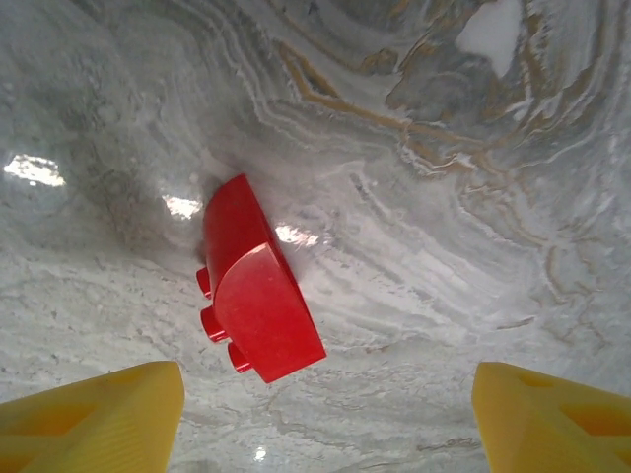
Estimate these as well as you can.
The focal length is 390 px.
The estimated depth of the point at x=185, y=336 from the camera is 13.1 cm.
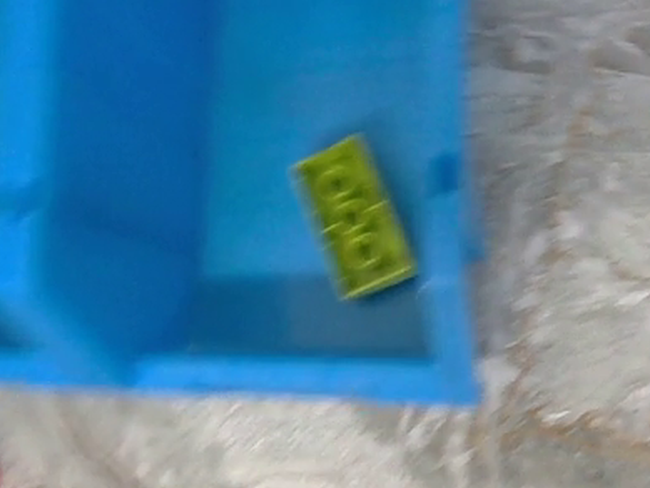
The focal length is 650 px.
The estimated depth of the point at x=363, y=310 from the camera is 29.3 cm.
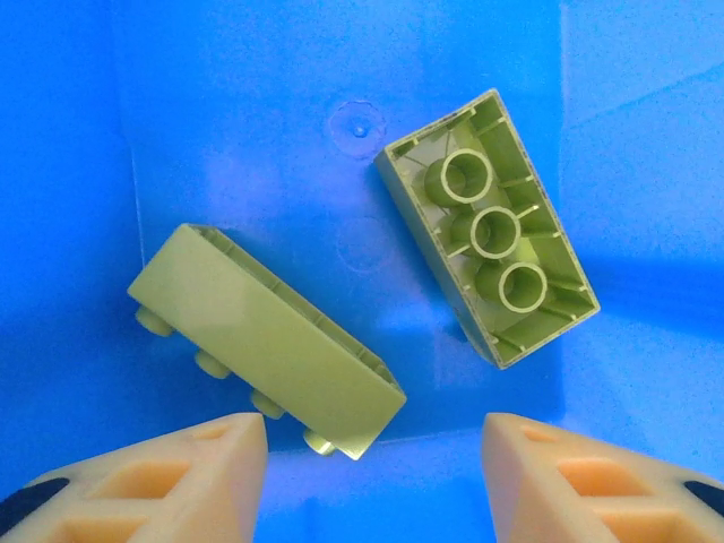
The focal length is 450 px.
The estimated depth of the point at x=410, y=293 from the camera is 13.1 cm.
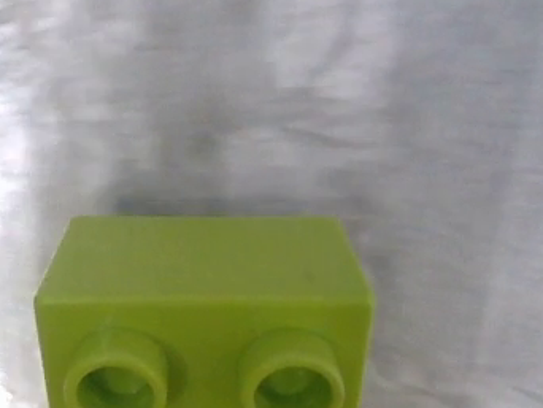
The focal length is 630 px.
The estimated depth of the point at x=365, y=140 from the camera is 8.4 cm.
